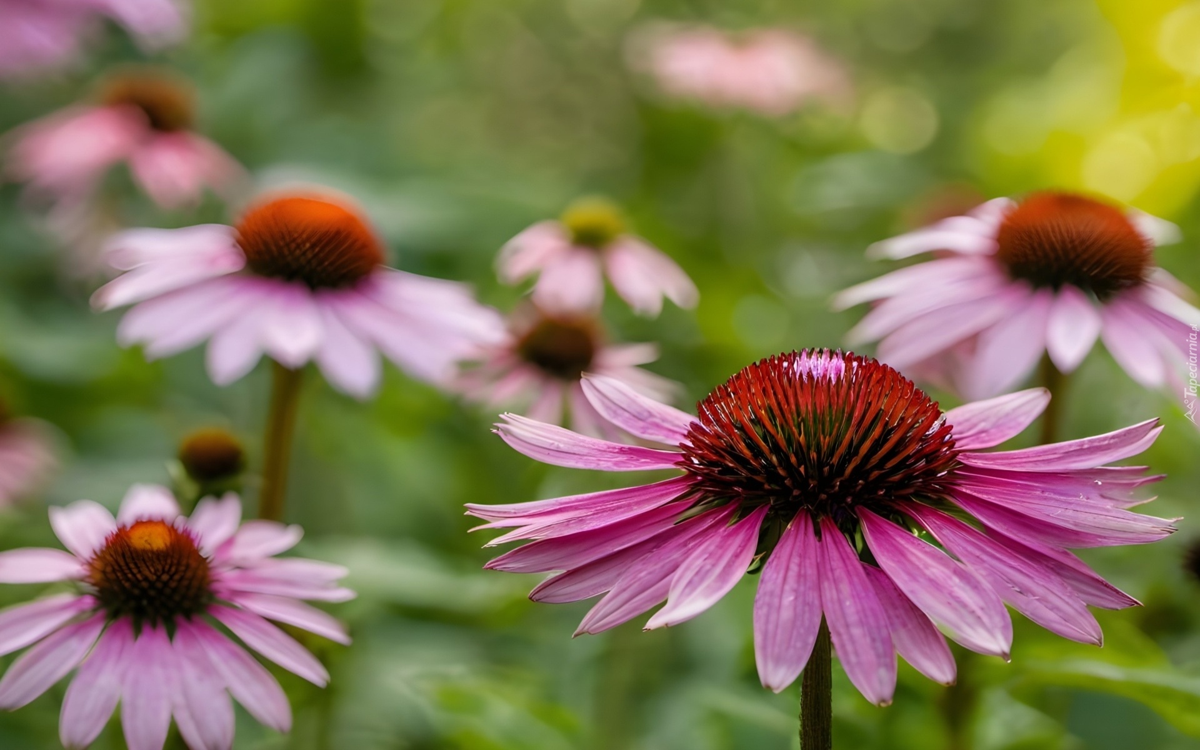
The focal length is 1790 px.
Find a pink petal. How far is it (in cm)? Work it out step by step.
Position in the image: (1072, 450)
Endpoints: (959, 460), (1160, 431)
Span in pixels = √((1160 - 959)² + (460 - 431)²) = 203 px
Actual span ≈ 2.9 cm
Distance = focal length · actual span / span in pixels = 1790 · 2.9 / 203 = 25.6 cm
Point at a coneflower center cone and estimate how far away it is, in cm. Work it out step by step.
Position in the image: (819, 439)
Endpoints: (687, 439), (953, 439)
Span in pixels = 953 - 687 = 266 px
Actual span ≈ 3.9 cm
Distance = focal length · actual span / span in pixels = 1790 · 3.9 / 266 = 26.2 cm
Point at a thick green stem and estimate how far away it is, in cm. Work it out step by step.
Position in the image: (279, 440)
Endpoints: (269, 520), (287, 369)
Span in pixels = √((287 - 269)² + (520 - 369)²) = 152 px
Actual span ≈ 2.9 cm
Distance = focal length · actual span / span in pixels = 1790 · 2.9 / 152 = 34.2 cm
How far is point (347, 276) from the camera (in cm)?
37.2
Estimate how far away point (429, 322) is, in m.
0.37
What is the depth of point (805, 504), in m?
0.25
